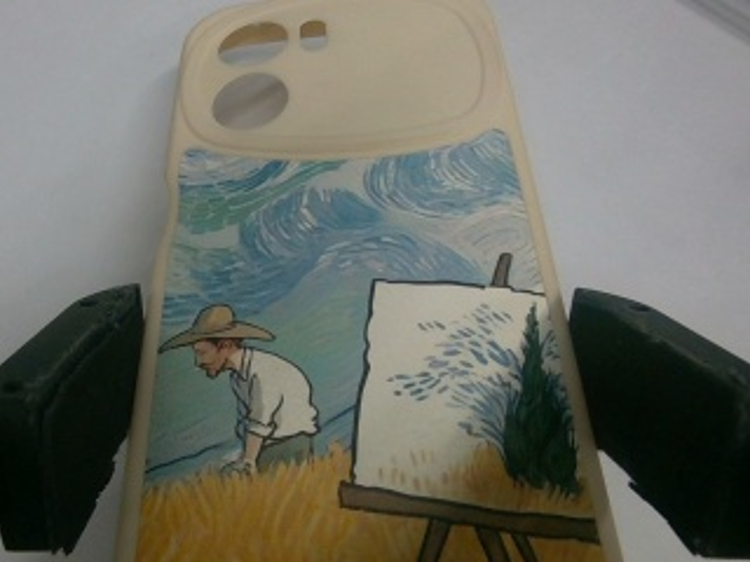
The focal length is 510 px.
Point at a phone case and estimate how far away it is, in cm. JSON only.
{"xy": [359, 429], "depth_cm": 7.9}
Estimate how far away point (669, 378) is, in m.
0.067
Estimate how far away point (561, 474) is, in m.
0.075
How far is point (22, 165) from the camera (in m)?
0.143
